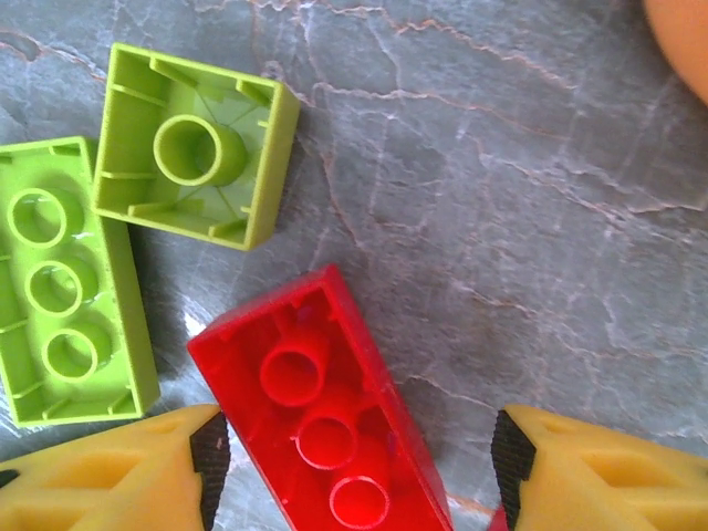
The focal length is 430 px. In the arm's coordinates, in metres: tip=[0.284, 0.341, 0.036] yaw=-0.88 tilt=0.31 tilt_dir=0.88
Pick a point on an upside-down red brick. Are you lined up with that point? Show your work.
Upside-down red brick: at (321, 415)
Spot straight below the gripper: (360, 424)
Offset right in the image ≈ -0.008 m
Offset up in the image ≈ 0.004 m
Image right, in the arm's axes = (cos(yaw), sin(yaw)) = (cos(-0.88), sin(-0.88)) = (0.637, -0.771)
Image up, in the arm's axes = (-sin(yaw), cos(yaw)) = (0.771, 0.637)
Move = offset right × image right + offset up × image up = -0.008 × (0.637, -0.771) + 0.004 × (0.771, 0.637) = (-0.002, 0.009) m
Target = tip + move = (0.284, 0.341) + (-0.002, 0.009) = (0.282, 0.350) m
Distance to move = √((-0.002)² + 0.009²) = 0.009 m
Lined up (within 0.02 m)? 0.009 < 0.02, so yes
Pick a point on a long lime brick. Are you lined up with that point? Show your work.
Long lime brick: at (66, 283)
Spot straight below the gripper: (360, 424)
Offset right in the image ≈ -0.069 m
Offset up in the image ≈ 0.030 m
Image right, in the arm's axes = (cos(yaw), sin(yaw)) = (cos(-0.88), sin(-0.88)) = (0.637, -0.771)
Image up, in the arm's axes = (-sin(yaw), cos(yaw)) = (0.771, 0.637)
Move = offset right × image right + offset up × image up = -0.069 × (0.637, -0.771) + 0.030 × (0.771, 0.637) = (-0.021, 0.072) m
Target = tip + move = (0.284, 0.341) + (-0.021, 0.072) = (0.263, 0.413) m
Distance to move = √((-0.021)² + 0.072²) = 0.075 m
Lined up (within 0.02 m)? 0.075 ≥ 0.02, so no
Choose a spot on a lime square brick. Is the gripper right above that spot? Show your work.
Lime square brick: at (196, 160)
Spot straight below the gripper: (360, 424)
Offset right in the image ≈ -0.036 m
Offset up in the image ≈ 0.057 m
Image right, in the arm's axes = (cos(yaw), sin(yaw)) = (cos(-0.88), sin(-0.88)) = (0.637, -0.771)
Image up, in the arm's axes = (-sin(yaw), cos(yaw)) = (0.771, 0.637)
Move = offset right × image right + offset up × image up = -0.036 × (0.637, -0.771) + 0.057 × (0.771, 0.637) = (0.021, 0.064) m
Target = tip + move = (0.284, 0.341) + (0.021, 0.064) = (0.305, 0.405) m
Distance to move = √(0.021² + 0.064²) = 0.067 m
Lined up (within 0.02 m)? 0.067 ≥ 0.02, so no
